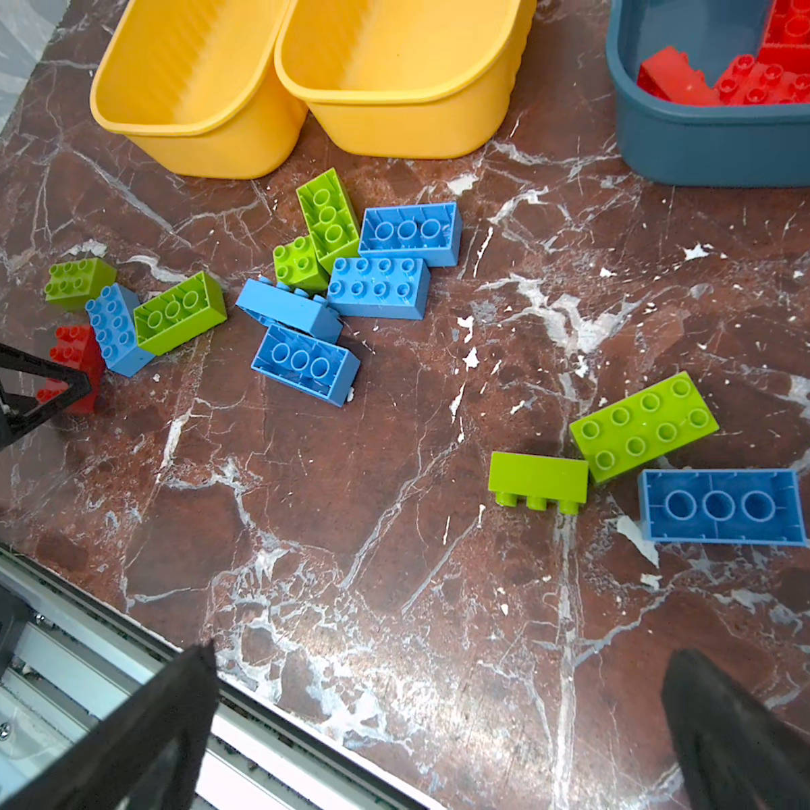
### If each object's y is its pixel distance from the top edge of the image, which is nearer zero, the blue lego seen at x=376, y=288 or the green brick seen at x=664, y=417?
A. the blue lego B. the green brick
A.

### Would pushing the blue lego seen at x=376, y=288 away from the blue brick seen at x=696, y=504 send it rightward in this image?
A. no B. yes
A.

### Sliding the blue brick seen at x=696, y=504 toward the blue lego seen at x=376, y=288? Push it left or right, as the camera sees it?
A. right B. left
B.

### On which side of the green brick seen at x=664, y=417, left or right as the camera sees it, should a brace go so it doesn't tip when the gripper pulls it sideways?
A. left B. right
A.

